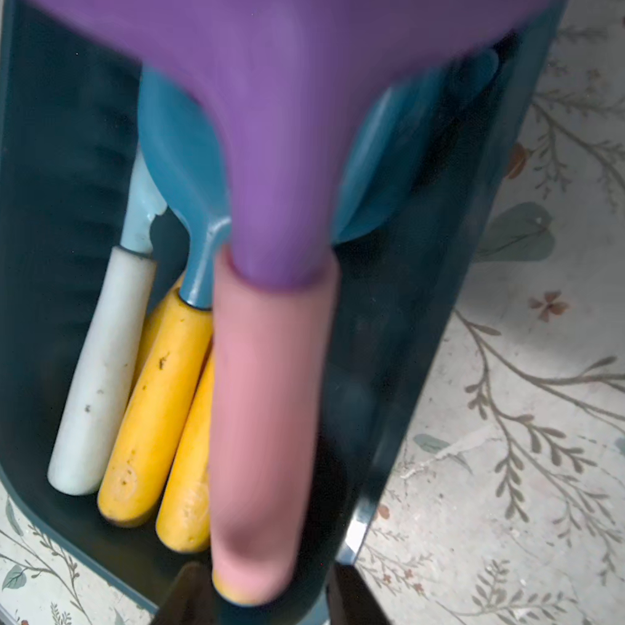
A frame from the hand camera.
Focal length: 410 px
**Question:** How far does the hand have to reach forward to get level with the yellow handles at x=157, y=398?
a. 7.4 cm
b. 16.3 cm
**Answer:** a.

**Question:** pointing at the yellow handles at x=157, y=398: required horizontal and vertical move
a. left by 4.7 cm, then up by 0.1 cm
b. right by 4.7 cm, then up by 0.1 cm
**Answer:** a.

